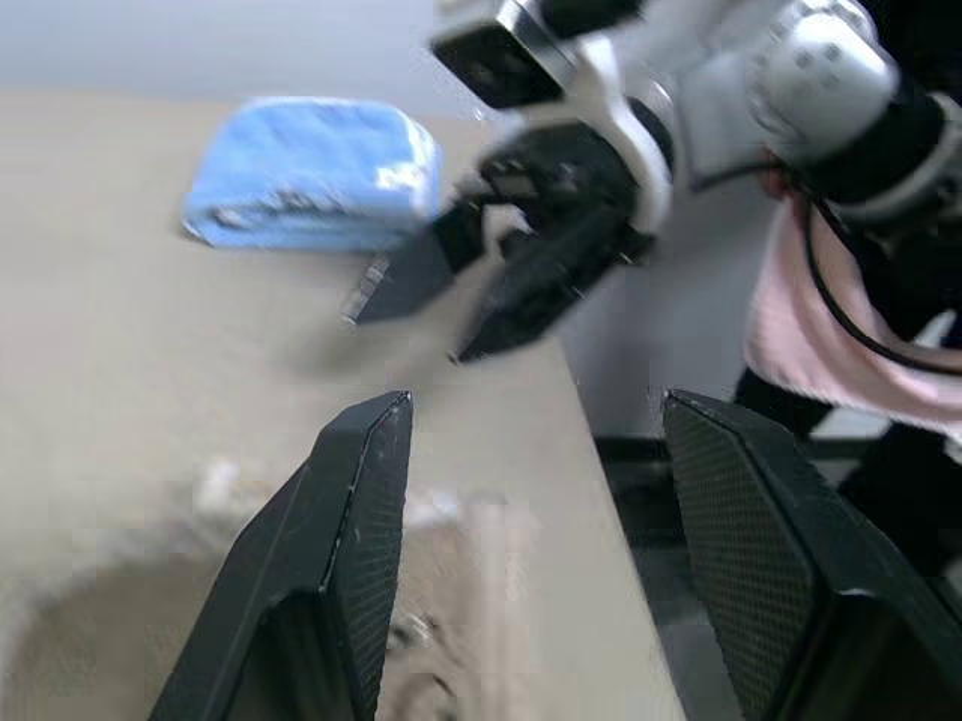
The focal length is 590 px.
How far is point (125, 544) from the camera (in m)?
0.204
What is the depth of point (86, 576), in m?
0.194
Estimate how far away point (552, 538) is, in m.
0.233
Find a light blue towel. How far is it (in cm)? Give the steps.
Pixel: (302, 173)
Edge pixels: (200, 170), (439, 178)
Apparent size = √((439 − 200)² + (178 − 170)²) = 239 px
Physical size ≈ 14.8 cm
Distance from the camera = focal length × physical size / apparent size = 590 × 14.8 / 239 = 36.5 cm
